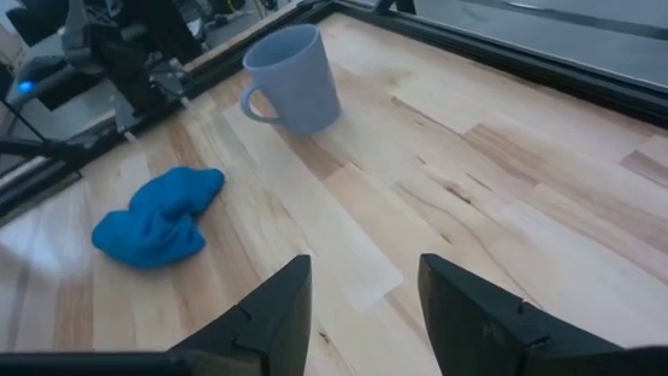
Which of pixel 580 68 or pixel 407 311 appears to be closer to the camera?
pixel 407 311

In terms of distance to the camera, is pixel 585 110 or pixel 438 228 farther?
pixel 585 110

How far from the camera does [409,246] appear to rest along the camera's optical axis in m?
0.31

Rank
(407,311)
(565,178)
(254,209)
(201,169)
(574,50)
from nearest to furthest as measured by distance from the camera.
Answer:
(407,311) → (565,178) → (254,209) → (201,169) → (574,50)

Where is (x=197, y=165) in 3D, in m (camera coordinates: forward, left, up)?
(0.511, 0.179, 0.029)

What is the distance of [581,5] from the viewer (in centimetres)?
206.6

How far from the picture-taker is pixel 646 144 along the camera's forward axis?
0.30m

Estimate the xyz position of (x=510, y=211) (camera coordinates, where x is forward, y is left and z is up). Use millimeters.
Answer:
(299, -135, -18)

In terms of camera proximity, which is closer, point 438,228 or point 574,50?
point 438,228

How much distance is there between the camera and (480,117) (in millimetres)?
383

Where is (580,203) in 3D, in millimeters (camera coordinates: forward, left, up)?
(283, -179, -11)

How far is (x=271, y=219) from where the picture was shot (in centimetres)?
38.7

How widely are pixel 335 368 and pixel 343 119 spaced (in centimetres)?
28.6

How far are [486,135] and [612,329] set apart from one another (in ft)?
0.63

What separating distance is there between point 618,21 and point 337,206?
216.6cm

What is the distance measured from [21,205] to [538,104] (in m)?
0.75

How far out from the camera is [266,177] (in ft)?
1.44

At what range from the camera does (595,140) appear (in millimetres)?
317

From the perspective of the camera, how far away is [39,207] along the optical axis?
23.34 inches

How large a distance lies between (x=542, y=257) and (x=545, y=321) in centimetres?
22.7

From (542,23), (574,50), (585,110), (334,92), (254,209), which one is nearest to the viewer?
(585,110)

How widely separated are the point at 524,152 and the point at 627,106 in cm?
8.7

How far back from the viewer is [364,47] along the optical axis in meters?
0.58
